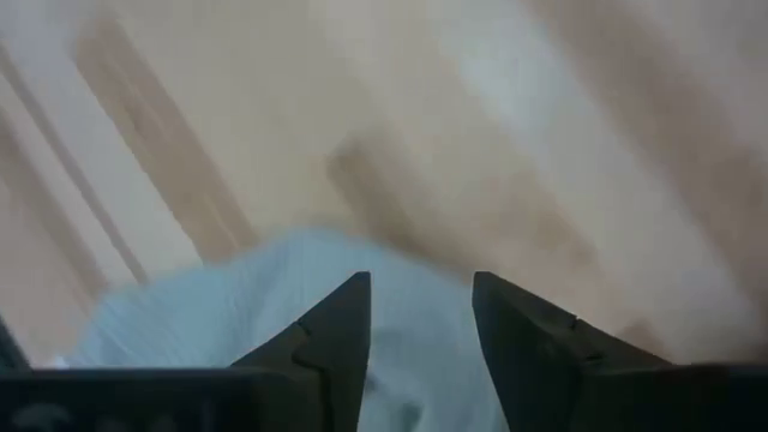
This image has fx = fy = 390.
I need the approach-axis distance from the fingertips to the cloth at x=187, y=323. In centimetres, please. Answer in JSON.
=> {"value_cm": 9.0}
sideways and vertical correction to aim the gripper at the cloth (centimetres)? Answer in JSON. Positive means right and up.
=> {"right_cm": -12.3, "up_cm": -7.8}
